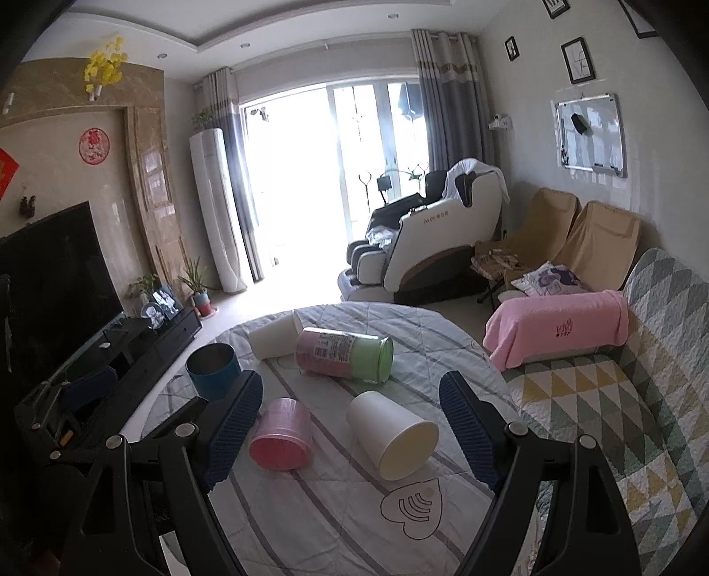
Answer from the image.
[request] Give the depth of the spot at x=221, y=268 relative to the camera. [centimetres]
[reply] 249.8
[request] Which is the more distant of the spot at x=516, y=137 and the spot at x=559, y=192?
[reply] spot at x=516, y=137
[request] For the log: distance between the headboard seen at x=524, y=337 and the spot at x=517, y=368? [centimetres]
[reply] not visible
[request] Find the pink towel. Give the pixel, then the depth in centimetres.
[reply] x=559, y=328, 68.1 cm
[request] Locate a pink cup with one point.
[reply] x=282, y=434
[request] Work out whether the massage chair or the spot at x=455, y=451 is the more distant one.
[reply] massage chair
